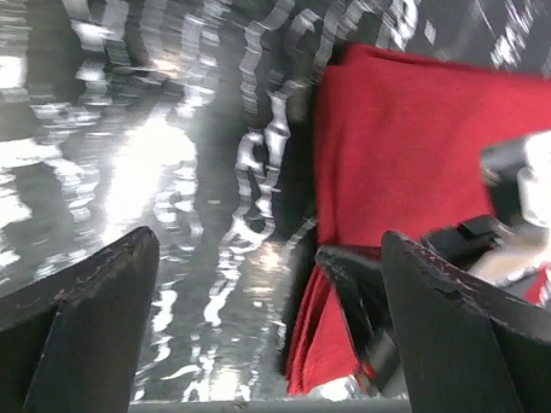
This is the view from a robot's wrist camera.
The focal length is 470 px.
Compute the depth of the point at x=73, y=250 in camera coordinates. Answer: 26.2 cm
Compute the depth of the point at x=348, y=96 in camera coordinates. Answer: 28.0 cm
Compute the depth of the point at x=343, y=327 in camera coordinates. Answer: 36.2 cm
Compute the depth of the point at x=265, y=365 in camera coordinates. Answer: 35.4 cm
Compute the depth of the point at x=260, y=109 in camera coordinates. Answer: 27.4 cm
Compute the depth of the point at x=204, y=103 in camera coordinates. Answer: 26.0 cm
